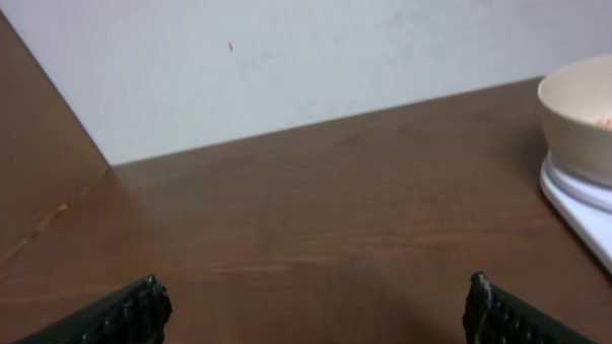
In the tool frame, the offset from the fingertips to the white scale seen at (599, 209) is 9.0 inches to the right, 2.6 inches down and 6.3 inches forward.
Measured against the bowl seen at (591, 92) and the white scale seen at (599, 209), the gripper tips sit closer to the white scale.
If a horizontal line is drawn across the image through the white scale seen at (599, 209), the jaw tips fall below it.
